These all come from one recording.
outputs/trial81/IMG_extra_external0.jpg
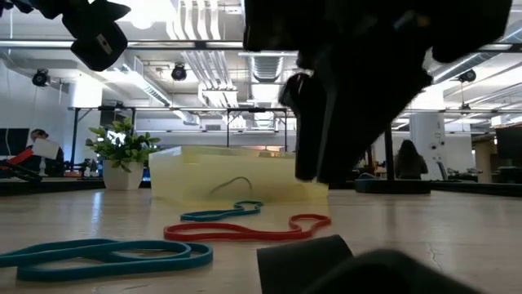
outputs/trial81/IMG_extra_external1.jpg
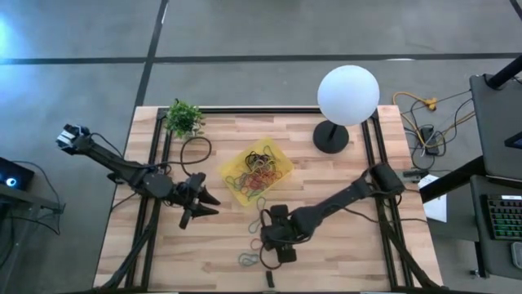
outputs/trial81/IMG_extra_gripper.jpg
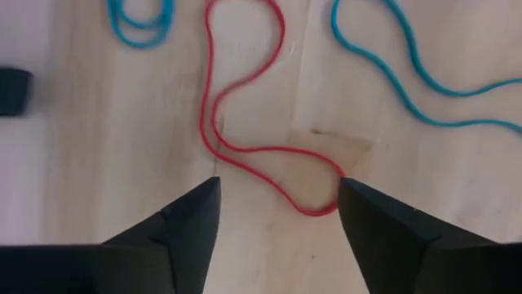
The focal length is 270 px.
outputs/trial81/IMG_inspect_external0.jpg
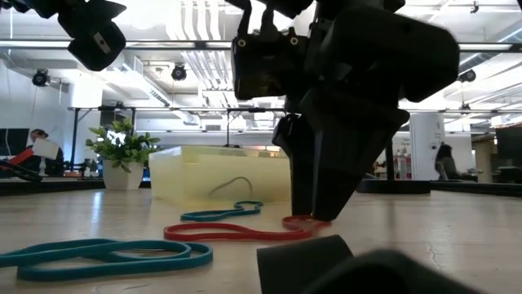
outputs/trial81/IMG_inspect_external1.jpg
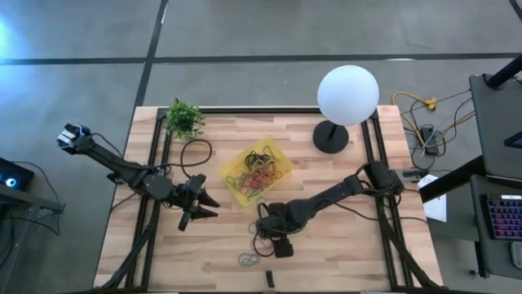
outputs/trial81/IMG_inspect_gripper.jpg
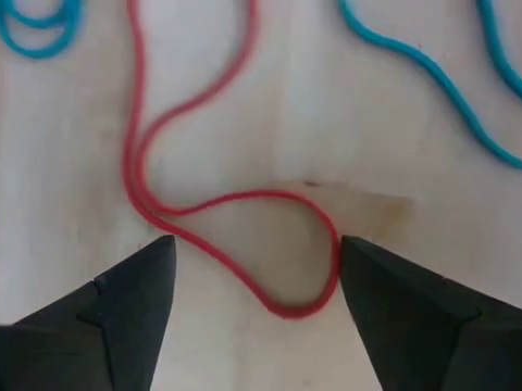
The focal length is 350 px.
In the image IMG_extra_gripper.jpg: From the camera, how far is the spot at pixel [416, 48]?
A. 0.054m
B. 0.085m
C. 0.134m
C.

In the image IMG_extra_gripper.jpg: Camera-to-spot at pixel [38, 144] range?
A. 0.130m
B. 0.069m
A.

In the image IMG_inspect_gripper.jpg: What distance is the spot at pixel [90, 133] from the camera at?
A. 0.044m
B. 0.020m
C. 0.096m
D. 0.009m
C.

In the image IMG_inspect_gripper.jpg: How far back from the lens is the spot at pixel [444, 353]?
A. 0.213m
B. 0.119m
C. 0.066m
C.

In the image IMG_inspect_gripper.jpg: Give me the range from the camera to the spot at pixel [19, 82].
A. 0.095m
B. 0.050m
A.

